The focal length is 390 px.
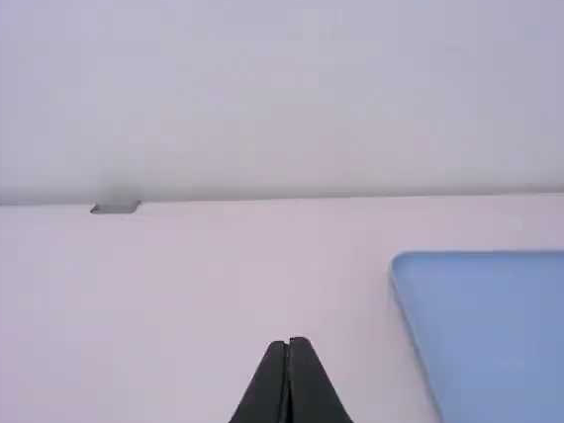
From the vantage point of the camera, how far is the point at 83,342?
13.85 inches

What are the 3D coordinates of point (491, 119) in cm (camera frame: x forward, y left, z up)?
(55.0, -30.0, 13.2)

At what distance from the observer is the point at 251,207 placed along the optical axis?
1.860 feet

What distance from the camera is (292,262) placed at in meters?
0.449

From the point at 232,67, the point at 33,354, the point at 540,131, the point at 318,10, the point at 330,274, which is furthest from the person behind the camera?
the point at 540,131

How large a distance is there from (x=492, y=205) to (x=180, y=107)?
46.5 cm

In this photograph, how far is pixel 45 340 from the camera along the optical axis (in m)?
0.354

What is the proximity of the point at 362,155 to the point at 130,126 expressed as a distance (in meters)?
0.338

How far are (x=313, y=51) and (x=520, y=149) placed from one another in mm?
344

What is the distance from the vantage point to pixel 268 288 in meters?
0.410

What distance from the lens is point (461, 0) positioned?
473 mm

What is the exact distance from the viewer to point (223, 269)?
1.448 ft

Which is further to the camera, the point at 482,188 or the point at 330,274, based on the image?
the point at 482,188

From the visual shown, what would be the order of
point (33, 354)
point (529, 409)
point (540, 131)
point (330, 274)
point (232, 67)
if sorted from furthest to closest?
point (540, 131) > point (232, 67) > point (330, 274) > point (33, 354) > point (529, 409)

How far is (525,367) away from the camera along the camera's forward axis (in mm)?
311

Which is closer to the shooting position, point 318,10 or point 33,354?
point 33,354

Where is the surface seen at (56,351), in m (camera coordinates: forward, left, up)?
(0.344, 0.201, -0.125)

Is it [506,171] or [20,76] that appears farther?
[506,171]

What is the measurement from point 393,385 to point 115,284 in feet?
0.987

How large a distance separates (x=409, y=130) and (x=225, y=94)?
0.872ft

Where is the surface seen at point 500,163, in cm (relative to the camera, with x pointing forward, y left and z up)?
(58.4, -33.3, 7.3)

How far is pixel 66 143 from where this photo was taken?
567 millimetres

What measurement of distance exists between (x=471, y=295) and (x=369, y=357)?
137mm
